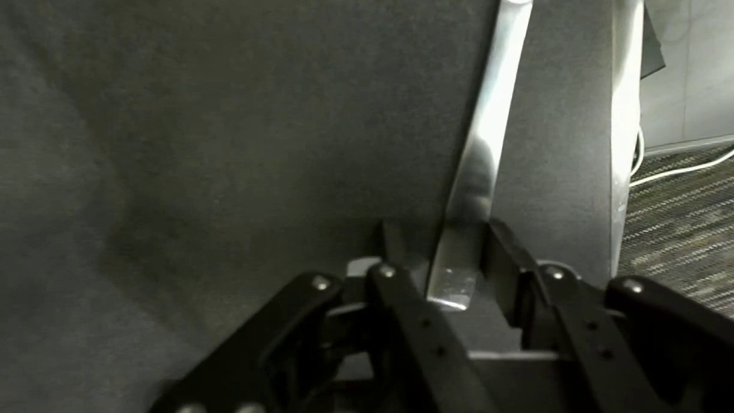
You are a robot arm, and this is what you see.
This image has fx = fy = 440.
Query: What distance separates the point at (x=538, y=385) from the camera, in m? Reply in plain English.
Result: Close to 0.087 meters.
Query: What's farther from the viewpoint: the point at (x=698, y=128) or the point at (x=622, y=329)? Reply in plain English.
Result: That's the point at (x=698, y=128).
Query: Give me the depth of the point at (x=480, y=13). [m] Reply in plain English.
Result: The camera is 0.146 meters from the point at (x=480, y=13).
Query: As seen in the photo, which lies farther from the camera: the point at (x=655, y=225) or the point at (x=353, y=224)? Reply in plain English.
Result: The point at (x=655, y=225), I'd say.
Query: Find the distance between the point at (x=480, y=13) and the point at (x=538, y=385). [m] Reply in plain English.
Result: Around 0.115 meters.
Query: How far does the point at (x=698, y=128) sit from the point at (x=629, y=208), in m? Reply in plain English.
Result: Estimated: 0.246 meters.
Query: How far does the point at (x=622, y=329) sit from the point at (x=353, y=224), in m? Reply in plain English.
Result: Around 0.093 meters.
Query: Need depth of the point at (x=629, y=208) from the camera. [m] Reply in plain English.
Result: Depth: 1.168 meters.
